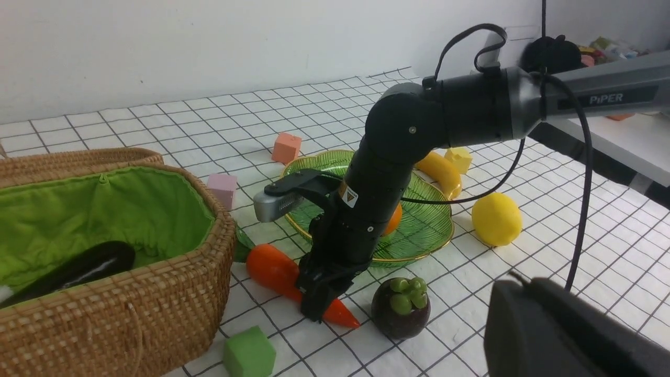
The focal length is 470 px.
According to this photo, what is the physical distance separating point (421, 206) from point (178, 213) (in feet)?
1.26

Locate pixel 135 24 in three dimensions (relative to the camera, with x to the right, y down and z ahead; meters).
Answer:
(-0.326, -0.272, 0.762)

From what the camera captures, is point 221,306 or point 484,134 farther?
point 221,306

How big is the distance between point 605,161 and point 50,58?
4.457 feet

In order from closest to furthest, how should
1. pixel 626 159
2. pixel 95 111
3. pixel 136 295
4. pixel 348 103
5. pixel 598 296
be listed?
pixel 136 295, pixel 598 296, pixel 95 111, pixel 348 103, pixel 626 159

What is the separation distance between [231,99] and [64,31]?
313 millimetres

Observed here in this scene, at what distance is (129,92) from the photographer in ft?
2.69

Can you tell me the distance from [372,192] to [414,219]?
0.31m

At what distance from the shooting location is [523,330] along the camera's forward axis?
0.09m

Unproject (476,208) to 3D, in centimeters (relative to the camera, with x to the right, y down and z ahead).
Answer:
(20.4, 2.1, 70.0)

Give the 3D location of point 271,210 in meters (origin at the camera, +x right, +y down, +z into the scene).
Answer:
(-0.062, 0.015, 0.439)

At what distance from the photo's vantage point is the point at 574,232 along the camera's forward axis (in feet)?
2.59

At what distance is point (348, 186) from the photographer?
16.39 inches

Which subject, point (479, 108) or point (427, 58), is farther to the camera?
point (427, 58)

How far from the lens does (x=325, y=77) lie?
111.8cm

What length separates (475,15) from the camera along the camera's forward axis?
1377 mm

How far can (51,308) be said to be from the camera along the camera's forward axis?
319mm

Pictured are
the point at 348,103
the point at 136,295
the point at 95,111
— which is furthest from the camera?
the point at 348,103

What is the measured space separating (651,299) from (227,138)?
2.281 ft

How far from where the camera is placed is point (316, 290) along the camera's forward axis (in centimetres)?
44.9

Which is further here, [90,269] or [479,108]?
[90,269]

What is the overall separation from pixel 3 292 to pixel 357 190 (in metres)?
0.33

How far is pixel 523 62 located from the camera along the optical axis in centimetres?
167.9
